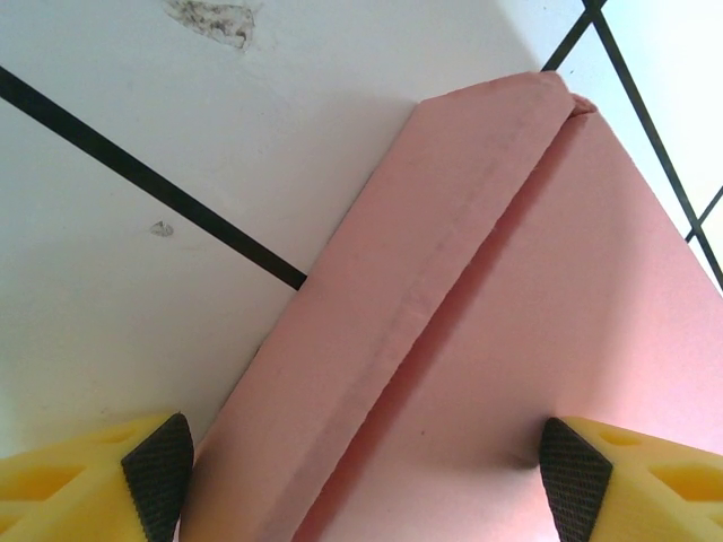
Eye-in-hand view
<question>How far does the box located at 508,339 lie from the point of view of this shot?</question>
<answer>Seen from the camera, the box located at 508,339 lies at a depth of 3.1 inches.</answer>
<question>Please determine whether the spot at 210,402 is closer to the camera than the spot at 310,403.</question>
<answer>No</answer>
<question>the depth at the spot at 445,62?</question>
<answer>The spot at 445,62 appears at a camera distance of 3.9 inches.</answer>
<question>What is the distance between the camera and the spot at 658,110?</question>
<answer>The spot at 658,110 appears at a camera distance of 5.4 inches.</answer>
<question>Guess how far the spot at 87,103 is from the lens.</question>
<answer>From the viewpoint of this photo, the spot at 87,103 is 2.9 inches away.</answer>
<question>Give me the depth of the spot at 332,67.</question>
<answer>Seen from the camera, the spot at 332,67 lies at a depth of 3.5 inches.</answer>
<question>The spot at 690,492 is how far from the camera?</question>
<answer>The camera is separated from the spot at 690,492 by 2.7 inches.</answer>
